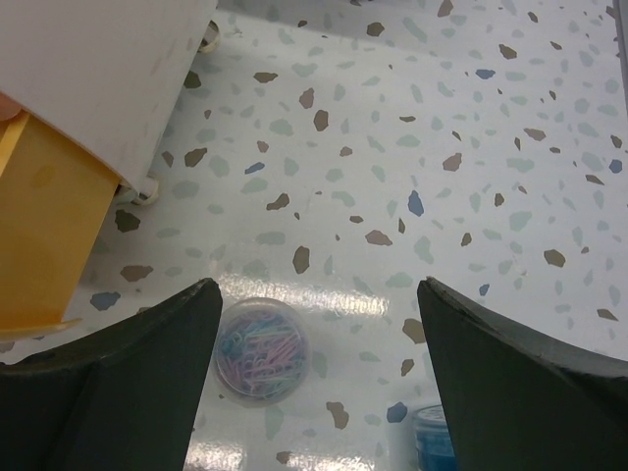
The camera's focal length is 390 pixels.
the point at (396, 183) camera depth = 12 in
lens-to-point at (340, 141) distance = 12 in
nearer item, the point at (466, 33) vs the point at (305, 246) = The point at (305, 246)
